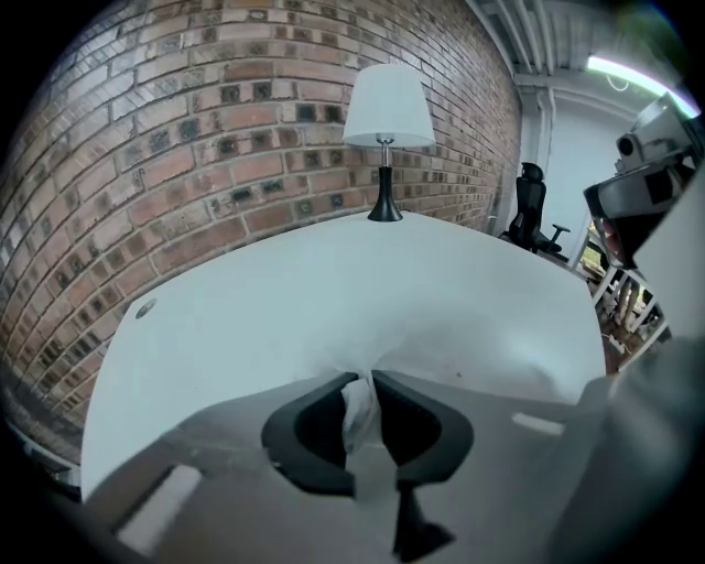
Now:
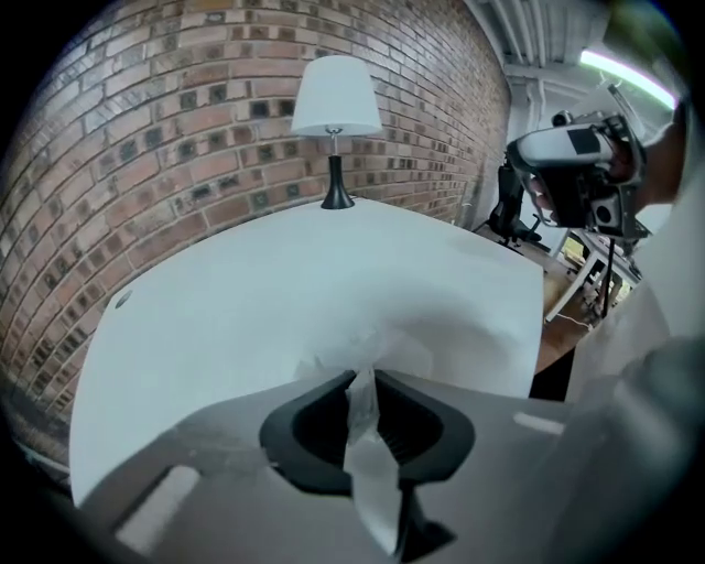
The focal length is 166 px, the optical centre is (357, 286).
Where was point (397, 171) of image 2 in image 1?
[430, 184]
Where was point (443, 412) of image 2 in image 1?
on the gripper
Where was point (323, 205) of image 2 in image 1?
[370, 217]
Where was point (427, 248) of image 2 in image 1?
[497, 265]
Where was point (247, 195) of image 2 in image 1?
[291, 202]
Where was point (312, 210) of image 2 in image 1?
[359, 222]
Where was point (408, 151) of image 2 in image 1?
[439, 164]
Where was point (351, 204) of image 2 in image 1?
[400, 217]
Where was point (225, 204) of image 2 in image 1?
[267, 210]
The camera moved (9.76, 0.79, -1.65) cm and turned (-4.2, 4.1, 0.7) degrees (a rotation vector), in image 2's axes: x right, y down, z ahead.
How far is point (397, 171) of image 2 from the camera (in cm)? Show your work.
Same point in image 1: (430, 184)
Lens distortion: too large to triangulate
Estimated depth ≈ 64.7 cm
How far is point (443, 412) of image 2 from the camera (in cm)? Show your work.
Same point in image 1: it moves with the camera, so can't triangulate
Estimated depth ≈ 5.4 cm
